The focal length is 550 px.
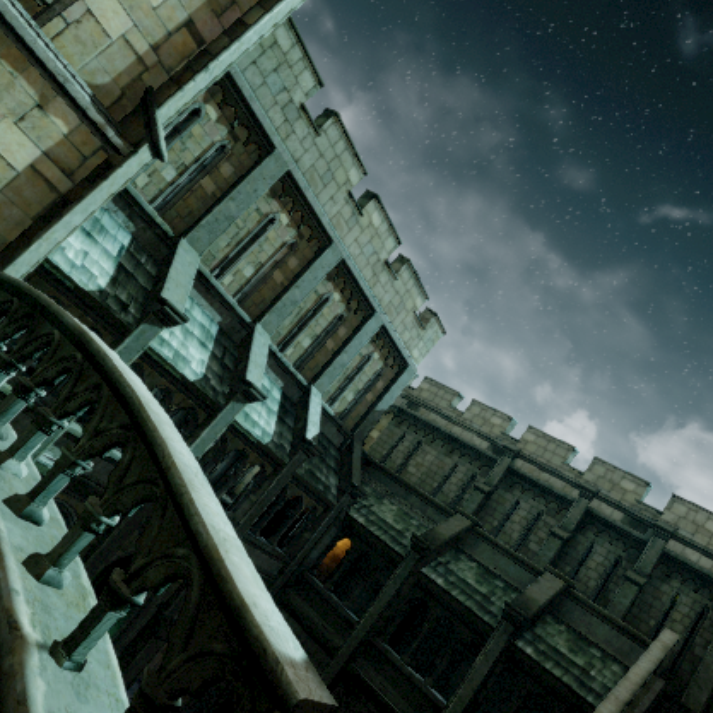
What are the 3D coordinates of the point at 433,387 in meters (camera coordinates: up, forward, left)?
(-1.58, 26.25, -3.81)

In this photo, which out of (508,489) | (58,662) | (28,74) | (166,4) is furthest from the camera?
(508,489)

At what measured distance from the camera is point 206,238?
45.7 feet

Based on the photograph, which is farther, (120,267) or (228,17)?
(120,267)

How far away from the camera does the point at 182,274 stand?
13125mm

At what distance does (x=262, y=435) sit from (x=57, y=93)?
30.9ft

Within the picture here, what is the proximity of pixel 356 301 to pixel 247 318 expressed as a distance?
423cm

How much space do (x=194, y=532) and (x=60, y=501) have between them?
11.4 metres

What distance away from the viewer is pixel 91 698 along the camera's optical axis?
9.92 feet

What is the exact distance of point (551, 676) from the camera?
44.3 feet

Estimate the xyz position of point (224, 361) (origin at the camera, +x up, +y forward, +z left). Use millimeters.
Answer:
(-194, 14863, 3453)

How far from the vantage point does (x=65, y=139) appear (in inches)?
362

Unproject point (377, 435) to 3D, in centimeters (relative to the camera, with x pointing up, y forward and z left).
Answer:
(-390, 2633, -108)

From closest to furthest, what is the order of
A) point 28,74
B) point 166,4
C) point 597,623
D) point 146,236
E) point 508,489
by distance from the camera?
1. point 28,74
2. point 166,4
3. point 146,236
4. point 597,623
5. point 508,489

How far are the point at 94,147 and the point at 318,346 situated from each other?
9.48 meters

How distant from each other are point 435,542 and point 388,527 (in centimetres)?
202

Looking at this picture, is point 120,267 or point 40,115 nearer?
point 40,115

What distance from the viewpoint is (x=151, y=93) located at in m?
9.89

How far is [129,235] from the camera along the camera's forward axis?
502 inches

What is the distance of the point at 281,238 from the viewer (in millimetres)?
15661

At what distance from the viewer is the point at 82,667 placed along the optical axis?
10.3ft

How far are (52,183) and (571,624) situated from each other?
1622cm

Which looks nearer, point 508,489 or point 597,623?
point 597,623
